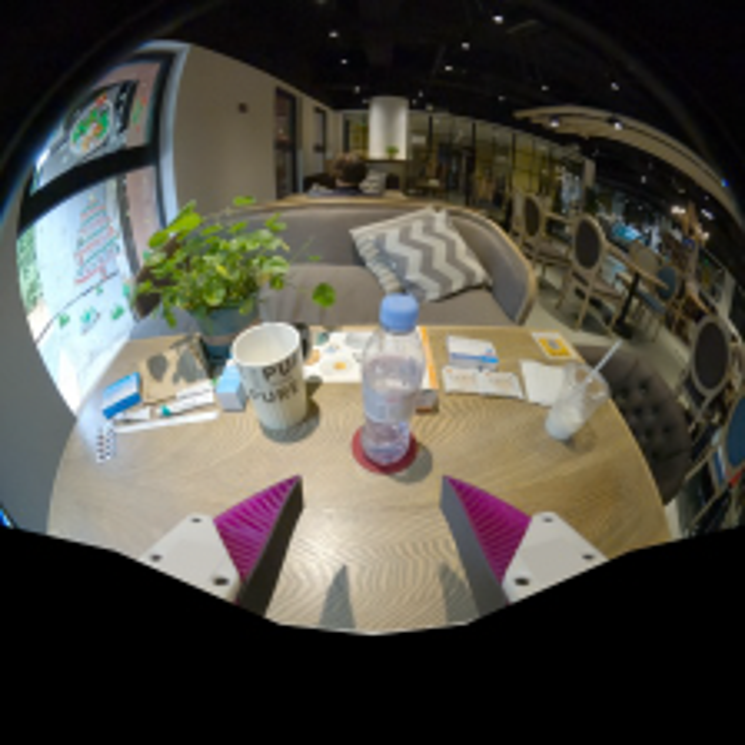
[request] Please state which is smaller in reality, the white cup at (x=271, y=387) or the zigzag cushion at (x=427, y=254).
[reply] the white cup
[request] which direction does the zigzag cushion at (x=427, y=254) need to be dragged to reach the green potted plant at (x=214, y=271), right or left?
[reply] left
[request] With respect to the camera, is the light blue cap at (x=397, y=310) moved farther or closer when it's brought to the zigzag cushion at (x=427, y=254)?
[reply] farther
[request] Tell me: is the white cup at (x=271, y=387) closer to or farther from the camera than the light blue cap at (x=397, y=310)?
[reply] farther
